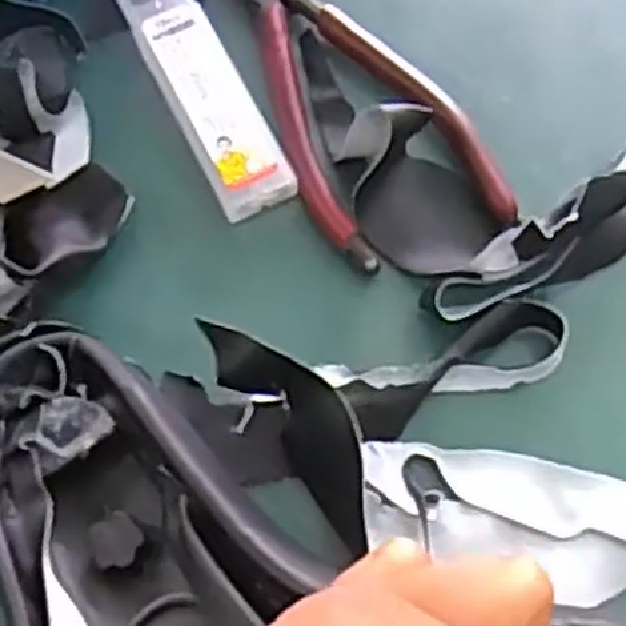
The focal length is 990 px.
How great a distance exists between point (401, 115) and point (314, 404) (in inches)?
3.63

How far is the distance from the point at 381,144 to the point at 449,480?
10.2cm

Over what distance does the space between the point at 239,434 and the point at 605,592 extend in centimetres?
11.0

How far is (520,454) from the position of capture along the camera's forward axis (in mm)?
283

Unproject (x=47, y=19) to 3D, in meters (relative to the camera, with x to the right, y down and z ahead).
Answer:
(-0.096, -0.106, 0.355)

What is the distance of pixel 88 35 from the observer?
357 mm

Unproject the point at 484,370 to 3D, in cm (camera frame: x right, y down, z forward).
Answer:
(5.1, 1.7, 29.4)

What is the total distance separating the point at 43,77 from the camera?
1.151ft

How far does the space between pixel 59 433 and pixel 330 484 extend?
7.4 centimetres

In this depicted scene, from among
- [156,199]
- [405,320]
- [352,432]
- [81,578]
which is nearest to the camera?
[81,578]

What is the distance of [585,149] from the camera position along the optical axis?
329mm

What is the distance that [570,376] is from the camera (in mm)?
292

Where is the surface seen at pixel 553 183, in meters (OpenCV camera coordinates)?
(0.080, -0.043, 0.325)

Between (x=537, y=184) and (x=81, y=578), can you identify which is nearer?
(x=81, y=578)

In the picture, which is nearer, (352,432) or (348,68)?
(352,432)

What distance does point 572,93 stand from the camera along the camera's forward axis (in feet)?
1.105

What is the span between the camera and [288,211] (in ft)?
1.074

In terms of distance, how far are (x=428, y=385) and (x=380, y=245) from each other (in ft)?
0.170

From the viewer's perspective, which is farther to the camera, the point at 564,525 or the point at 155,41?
the point at 155,41

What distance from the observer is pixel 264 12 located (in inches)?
13.70

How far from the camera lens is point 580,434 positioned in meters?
0.284

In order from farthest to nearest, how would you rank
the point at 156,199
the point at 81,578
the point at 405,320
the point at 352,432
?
the point at 156,199 > the point at 405,320 > the point at 352,432 > the point at 81,578

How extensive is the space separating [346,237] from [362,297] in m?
0.020
